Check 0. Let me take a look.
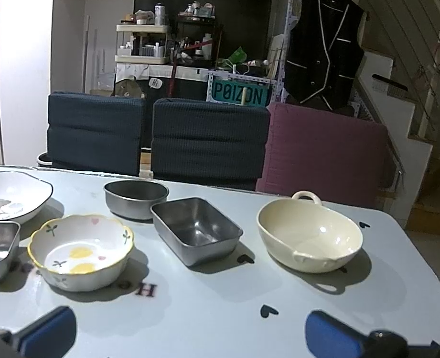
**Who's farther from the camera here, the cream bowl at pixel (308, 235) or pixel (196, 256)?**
The cream bowl at pixel (308, 235)

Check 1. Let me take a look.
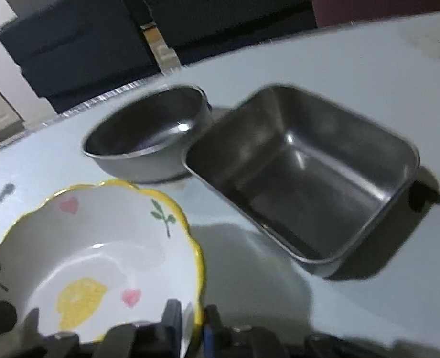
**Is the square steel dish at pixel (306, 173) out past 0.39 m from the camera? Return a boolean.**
False

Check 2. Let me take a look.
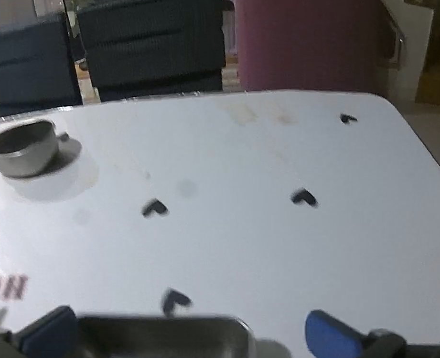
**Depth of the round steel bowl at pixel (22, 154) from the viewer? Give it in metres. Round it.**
0.4 m

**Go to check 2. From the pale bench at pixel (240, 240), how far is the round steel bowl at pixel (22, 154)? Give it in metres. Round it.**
0.3 m

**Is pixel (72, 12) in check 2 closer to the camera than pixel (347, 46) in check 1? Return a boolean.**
False

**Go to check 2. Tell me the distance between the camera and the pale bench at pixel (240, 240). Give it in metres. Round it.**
0.3 m

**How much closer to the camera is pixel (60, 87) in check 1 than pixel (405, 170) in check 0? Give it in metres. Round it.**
1.3 m

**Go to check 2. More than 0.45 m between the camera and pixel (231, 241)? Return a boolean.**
False

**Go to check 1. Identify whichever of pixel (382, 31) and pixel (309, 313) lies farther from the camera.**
Pixel (382, 31)

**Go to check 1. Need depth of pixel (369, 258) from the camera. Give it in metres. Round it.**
0.2 m

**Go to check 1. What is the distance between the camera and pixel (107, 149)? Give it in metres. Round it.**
0.3 m

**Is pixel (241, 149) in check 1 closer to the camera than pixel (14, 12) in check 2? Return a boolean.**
True

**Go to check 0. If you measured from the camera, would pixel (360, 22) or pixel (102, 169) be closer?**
Pixel (102, 169)

